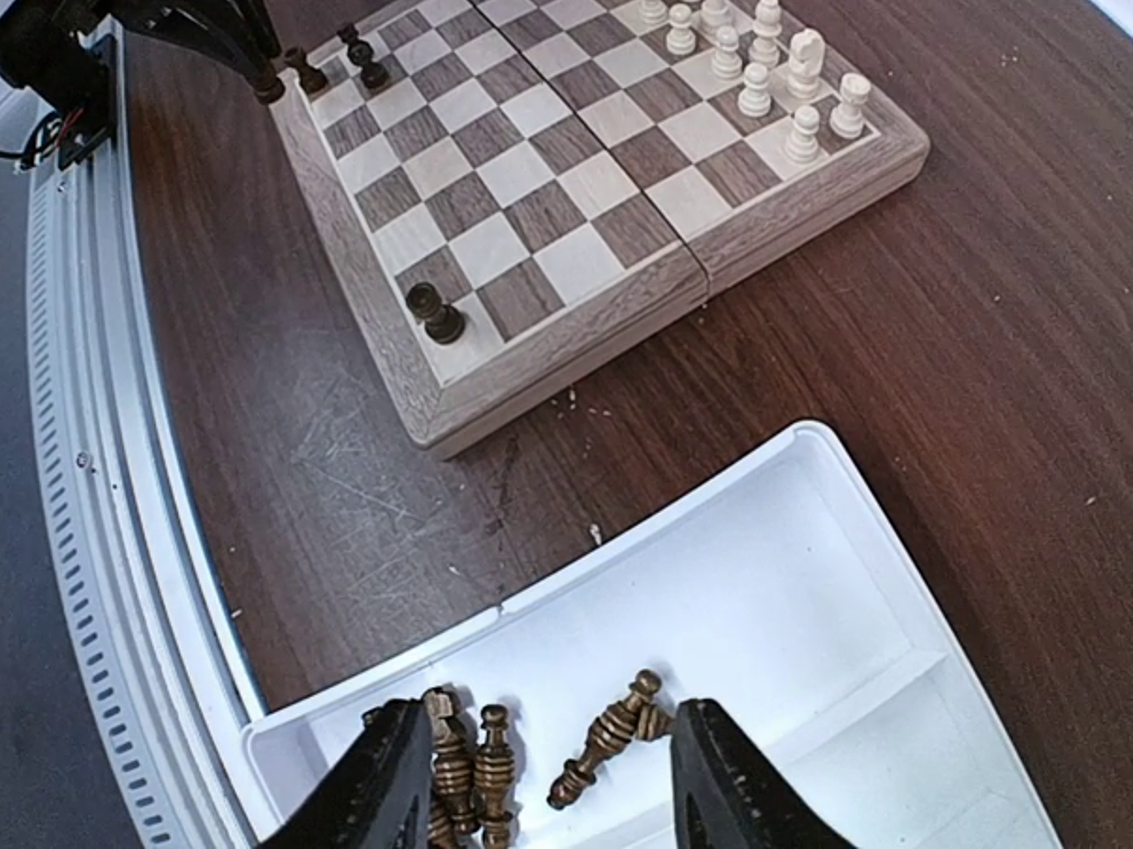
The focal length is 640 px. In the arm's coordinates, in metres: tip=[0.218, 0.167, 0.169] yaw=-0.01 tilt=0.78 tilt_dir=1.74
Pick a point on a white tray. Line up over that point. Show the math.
White tray: pixel (771, 594)
Going straight down, the gripper lands at: (623, 663)
Gap right in the image ~ 0.060 m
Gap up in the image ~ 0.024 m
Image right, in the arm's axes = (cos(yaw), sin(yaw)) = (cos(-0.01), sin(-0.01)) = (1.000, -0.010)
Image up, in the arm's axes = (-sin(yaw), cos(yaw)) = (0.010, 1.000)
Move = gap right * image right + gap up * image up = 0.060 * (1.000, -0.010) + 0.024 * (0.010, 1.000) = (0.060, 0.023) m
New position = tip + move = (0.218, 0.167) + (0.060, 0.023) = (0.278, 0.190) m
Distance to move = sqrt(0.060**2 + 0.023**2) = 0.064 m
Lined up already (within 0.02 m)? 0.064 >= 0.02, so no
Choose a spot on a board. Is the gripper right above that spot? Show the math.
Board: pixel (566, 173)
Going straight down, the gripper lands at: (623, 663)
Gap right in the image ~ -0.012 m
Gap up in the image ~ 0.215 m
Image right, in the arm's axes = (cos(yaw), sin(yaw)) = (cos(-0.01), sin(-0.01)) = (1.000, -0.010)
Image up, in the arm's axes = (-sin(yaw), cos(yaw)) = (0.010, 1.000)
Move = gap right * image right + gap up * image up = -0.012 * (1.000, -0.010) + 0.215 * (0.010, 1.000) = (-0.010, 0.215) m
New position = tip + move = (0.218, 0.167) + (-0.010, 0.215) = (0.208, 0.382) m
Distance to move = sqrt((-0.010)**2 + 0.215**2) = 0.215 m
Lined up (within 0.02 m)? 0.215 >= 0.02, so no
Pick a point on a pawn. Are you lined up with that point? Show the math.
Pawn: pixel (801, 145)
Going straight down, the gripper lands at: (623, 663)
Gap right in the image ~ 0.098 m
Gap up in the image ~ 0.212 m
Image right, in the arm's axes = (cos(yaw), sin(yaw)) = (cos(-0.01), sin(-0.01)) = (1.000, -0.010)
Image up, in the arm's axes = (-sin(yaw), cos(yaw)) = (0.010, 1.000)
Move = gap right * image right + gap up * image up = 0.098 * (1.000, -0.010) + 0.212 * (0.010, 1.000) = (0.100, 0.211) m
New position = tip + move = (0.218, 0.167) + (0.100, 0.211) = (0.318, 0.378) m
Distance to move = sqrt(0.100**2 + 0.211**2) = 0.233 m
Lined up (within 0.02 m)? 0.233 >= 0.02, so no
